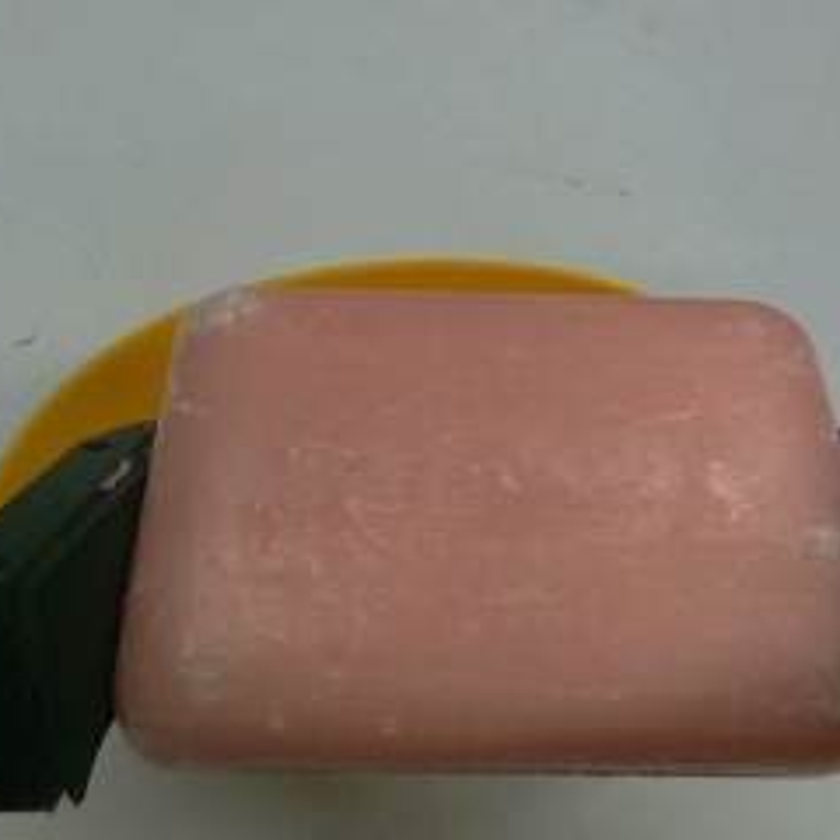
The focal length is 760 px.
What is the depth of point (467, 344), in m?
0.082
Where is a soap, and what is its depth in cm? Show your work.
Pixel: (505, 561)
Edge pixels: (510, 767), (515, 295)
Size in pixels = √((515 − 510)² + (767 − 295)²) = 472 px
Real size ≈ 4.8 cm
Distance from the camera = focal length × real size / size in pixels = 760 × 4.8 / 472 = 7.7 cm
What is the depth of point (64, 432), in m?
0.117
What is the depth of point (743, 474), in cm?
7.6
